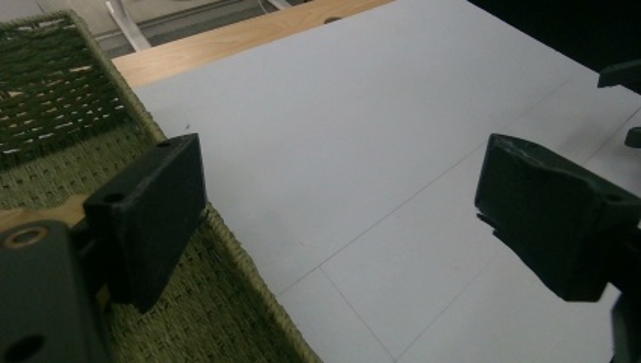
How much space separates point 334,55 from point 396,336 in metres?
0.37

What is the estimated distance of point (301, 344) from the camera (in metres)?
0.13

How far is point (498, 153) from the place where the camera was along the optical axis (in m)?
0.09

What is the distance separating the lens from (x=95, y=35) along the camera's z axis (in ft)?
4.84

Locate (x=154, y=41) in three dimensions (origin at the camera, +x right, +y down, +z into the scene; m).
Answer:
(-0.756, -0.642, 1.499)

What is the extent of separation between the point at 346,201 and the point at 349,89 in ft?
0.56

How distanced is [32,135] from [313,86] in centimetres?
29.5

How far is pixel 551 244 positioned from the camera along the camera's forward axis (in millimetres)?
74

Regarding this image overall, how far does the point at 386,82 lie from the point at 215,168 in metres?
0.26

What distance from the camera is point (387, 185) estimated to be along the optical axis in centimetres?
33.7

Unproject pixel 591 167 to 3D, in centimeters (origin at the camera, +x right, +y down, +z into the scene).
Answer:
(32.7, -1.6, 38.8)

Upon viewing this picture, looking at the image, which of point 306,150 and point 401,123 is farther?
point 401,123

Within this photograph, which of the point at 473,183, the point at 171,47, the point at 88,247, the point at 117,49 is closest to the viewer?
the point at 88,247

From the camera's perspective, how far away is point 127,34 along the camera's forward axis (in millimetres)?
1459

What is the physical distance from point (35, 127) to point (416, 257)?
1.212ft

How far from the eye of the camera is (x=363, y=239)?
297 mm

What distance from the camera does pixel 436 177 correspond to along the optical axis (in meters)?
0.35

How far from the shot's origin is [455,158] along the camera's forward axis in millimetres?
371

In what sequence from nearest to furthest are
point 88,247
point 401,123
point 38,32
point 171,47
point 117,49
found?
point 88,247 < point 38,32 < point 401,123 < point 171,47 < point 117,49

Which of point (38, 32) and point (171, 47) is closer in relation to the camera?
point (38, 32)

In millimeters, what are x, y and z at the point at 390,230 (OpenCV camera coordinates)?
(67, 46, 305)

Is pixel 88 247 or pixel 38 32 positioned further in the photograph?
pixel 38 32
